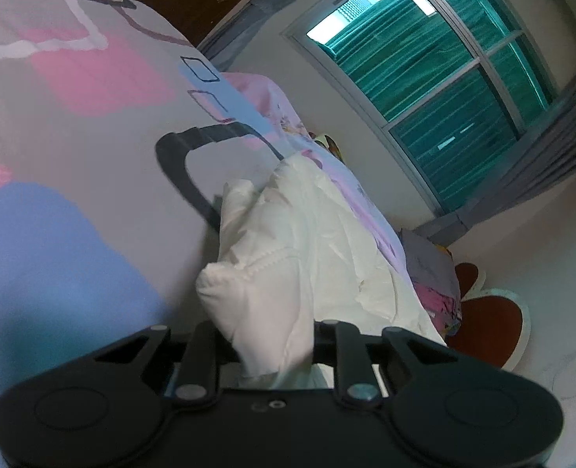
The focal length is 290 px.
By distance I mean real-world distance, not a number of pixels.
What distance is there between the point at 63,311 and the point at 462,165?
83.96 inches

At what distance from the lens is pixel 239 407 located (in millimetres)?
55

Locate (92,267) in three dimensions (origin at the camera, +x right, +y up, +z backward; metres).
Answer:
(-0.113, -0.019, -0.141)

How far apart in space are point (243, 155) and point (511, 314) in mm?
1724

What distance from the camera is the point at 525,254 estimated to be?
1.53 metres

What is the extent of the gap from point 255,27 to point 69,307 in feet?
5.87

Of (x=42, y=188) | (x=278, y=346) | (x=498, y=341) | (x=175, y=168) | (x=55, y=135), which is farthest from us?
(x=498, y=341)

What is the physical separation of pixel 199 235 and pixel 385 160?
174.4 centimetres

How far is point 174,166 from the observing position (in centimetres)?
25.0

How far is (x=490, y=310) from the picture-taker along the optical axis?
4.634ft

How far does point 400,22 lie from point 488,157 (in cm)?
108.0

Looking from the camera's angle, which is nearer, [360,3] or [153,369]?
[153,369]

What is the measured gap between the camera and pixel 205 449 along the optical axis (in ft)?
0.14

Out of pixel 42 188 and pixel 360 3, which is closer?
pixel 42 188

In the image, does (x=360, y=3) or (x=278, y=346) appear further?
(x=360, y=3)

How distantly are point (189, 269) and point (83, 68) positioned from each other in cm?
23.2

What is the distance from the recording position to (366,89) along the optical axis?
160.2cm

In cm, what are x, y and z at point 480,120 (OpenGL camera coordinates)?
(129.6, 75.9, -153.5)

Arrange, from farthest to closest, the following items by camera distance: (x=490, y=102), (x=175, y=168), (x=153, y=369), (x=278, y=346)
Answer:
(x=490, y=102)
(x=175, y=168)
(x=278, y=346)
(x=153, y=369)

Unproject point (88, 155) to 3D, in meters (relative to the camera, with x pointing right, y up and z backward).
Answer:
(-0.146, 0.059, -0.172)

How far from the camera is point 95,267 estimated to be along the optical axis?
143 mm

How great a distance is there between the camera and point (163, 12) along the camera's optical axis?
138.3cm

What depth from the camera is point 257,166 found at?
0.38 m
